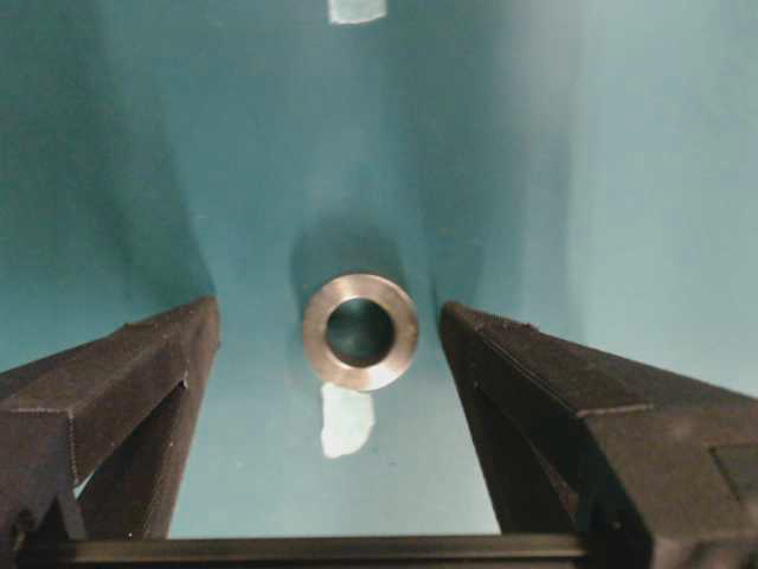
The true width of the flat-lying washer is 2.4cm.
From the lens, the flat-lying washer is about 16.8cm away.
